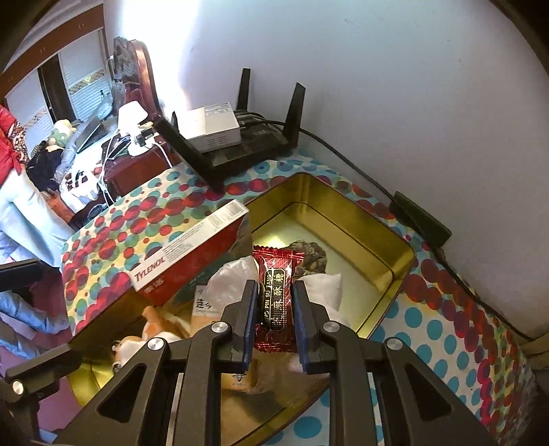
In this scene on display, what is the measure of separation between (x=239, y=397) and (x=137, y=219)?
0.256 m

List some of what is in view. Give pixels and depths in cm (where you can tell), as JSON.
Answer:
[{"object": "pinecone", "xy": [311, 257], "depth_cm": 16.4}, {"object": "gold tin", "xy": [395, 274]}, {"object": "red candy packet", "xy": [276, 292], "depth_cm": 11.1}, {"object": "white sock", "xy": [326, 286], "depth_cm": 13.0}, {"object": "Tylenol box", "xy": [192, 256], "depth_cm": 14.2}]

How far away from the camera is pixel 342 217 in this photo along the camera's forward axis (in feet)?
0.726

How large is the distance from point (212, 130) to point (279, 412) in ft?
1.084

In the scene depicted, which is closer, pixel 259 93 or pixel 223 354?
pixel 223 354

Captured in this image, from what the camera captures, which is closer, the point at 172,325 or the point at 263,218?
the point at 172,325

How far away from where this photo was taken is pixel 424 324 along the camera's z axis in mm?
170

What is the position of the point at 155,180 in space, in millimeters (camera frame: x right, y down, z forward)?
(-194, -87, 300)

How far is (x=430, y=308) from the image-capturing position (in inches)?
7.08

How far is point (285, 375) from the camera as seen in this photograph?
0.401 feet

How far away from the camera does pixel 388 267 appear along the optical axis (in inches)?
8.03

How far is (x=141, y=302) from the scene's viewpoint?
0.161 metres

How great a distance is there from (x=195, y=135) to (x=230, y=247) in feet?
0.611

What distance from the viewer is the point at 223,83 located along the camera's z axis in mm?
390

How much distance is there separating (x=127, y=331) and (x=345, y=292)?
228 millimetres

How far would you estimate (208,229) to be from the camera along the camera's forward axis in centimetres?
15.0

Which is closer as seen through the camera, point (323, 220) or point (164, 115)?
point (323, 220)

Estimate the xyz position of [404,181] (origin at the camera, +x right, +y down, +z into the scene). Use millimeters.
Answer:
(173, -68, 235)
